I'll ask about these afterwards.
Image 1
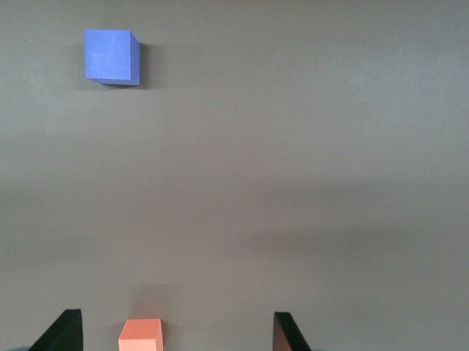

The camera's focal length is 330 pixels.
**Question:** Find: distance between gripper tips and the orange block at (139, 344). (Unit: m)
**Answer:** 0.401 metres

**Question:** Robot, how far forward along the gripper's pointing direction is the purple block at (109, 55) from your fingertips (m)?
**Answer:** 0.278 metres

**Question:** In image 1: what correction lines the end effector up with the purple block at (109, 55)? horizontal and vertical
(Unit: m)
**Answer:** left by 0.105 metres, up by 0.213 metres

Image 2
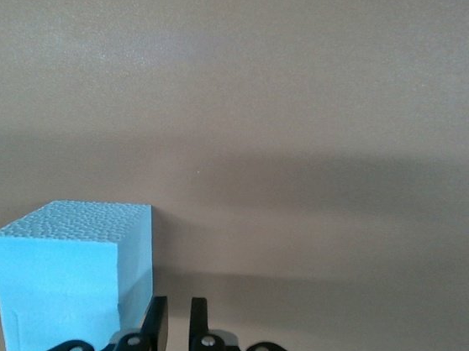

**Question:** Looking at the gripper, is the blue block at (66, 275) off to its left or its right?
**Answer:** left

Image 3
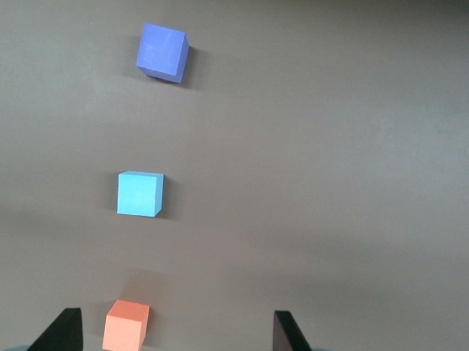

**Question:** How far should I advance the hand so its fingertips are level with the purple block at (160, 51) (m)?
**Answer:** 0.321 metres

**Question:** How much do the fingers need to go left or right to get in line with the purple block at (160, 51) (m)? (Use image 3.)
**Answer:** left by 0.044 metres

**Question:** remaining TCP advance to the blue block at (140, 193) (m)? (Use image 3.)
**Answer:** 0.330 metres

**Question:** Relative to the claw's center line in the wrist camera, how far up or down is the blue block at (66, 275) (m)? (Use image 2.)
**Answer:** up by 0.029 metres

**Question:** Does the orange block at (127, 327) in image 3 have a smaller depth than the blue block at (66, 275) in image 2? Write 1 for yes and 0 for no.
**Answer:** 0

